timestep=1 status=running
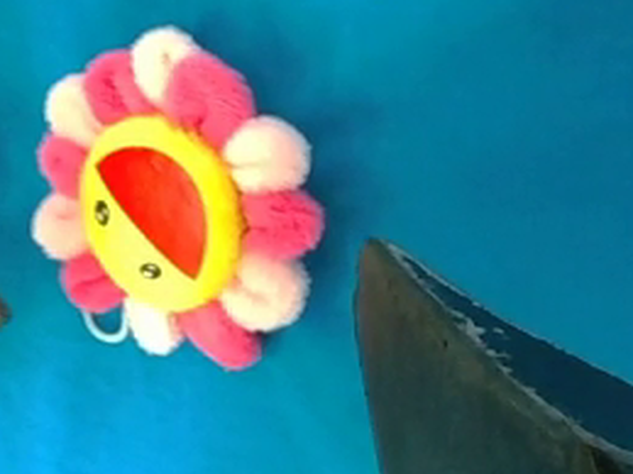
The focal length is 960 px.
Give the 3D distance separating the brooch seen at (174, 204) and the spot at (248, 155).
1.9 cm.

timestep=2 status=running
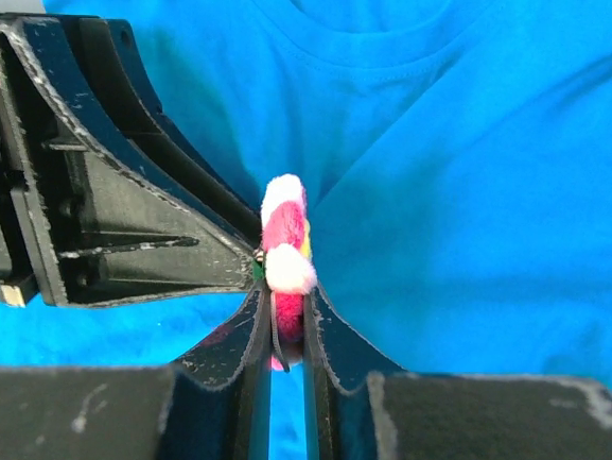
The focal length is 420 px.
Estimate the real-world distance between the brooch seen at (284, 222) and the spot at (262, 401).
5.5 cm.

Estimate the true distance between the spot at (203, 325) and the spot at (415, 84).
15.8 cm.

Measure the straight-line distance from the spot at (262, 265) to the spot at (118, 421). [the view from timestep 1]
6.0 cm.

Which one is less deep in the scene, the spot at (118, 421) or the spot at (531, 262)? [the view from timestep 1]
The spot at (531, 262).

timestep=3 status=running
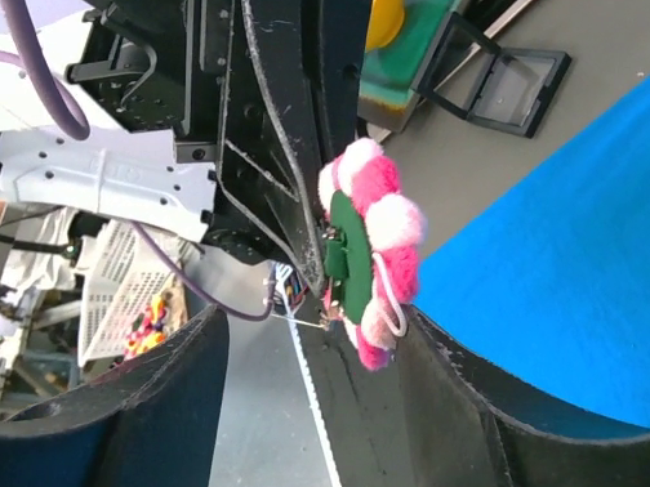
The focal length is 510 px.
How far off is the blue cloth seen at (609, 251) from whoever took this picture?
32.4 cm.

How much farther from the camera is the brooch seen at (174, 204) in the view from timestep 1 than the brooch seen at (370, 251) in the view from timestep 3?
3.2 cm.

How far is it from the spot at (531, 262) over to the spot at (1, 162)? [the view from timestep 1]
12.6 cm.

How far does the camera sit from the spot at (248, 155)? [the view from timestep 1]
17.8 cm.

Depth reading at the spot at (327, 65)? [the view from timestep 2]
20.3 cm.

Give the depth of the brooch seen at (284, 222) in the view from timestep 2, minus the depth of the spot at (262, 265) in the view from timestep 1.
-5.9 cm.

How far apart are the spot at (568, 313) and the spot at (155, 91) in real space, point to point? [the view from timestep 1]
8.6 cm.

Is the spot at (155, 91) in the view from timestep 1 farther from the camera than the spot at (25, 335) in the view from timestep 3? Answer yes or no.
No.

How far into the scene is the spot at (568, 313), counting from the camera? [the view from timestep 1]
17.7 cm.

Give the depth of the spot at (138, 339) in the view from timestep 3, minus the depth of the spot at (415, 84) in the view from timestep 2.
75.1 cm.

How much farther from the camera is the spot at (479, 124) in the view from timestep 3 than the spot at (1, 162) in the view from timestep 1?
21.4 cm.

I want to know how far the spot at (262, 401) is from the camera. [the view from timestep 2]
8.9 cm.

